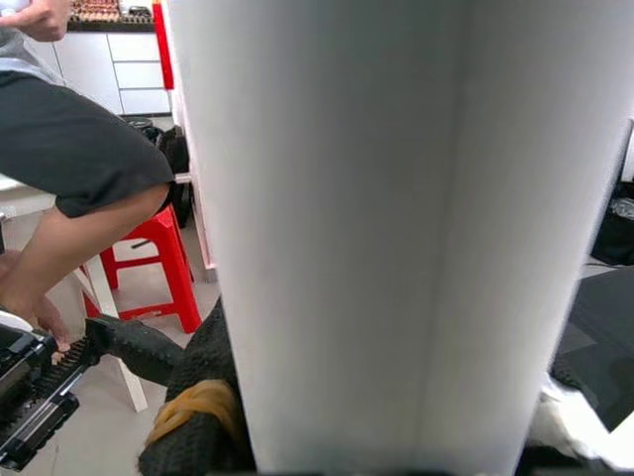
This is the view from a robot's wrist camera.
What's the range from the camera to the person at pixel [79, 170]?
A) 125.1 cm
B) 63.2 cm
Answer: B
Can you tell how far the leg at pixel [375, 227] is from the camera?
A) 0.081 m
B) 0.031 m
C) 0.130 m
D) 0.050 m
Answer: D
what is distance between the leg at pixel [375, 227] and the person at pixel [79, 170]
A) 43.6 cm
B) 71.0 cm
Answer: B
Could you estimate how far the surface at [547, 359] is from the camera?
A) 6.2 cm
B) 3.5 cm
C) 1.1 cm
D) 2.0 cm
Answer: A
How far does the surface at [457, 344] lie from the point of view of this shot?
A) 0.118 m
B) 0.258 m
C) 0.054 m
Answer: C
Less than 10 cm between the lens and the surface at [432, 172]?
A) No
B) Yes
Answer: B
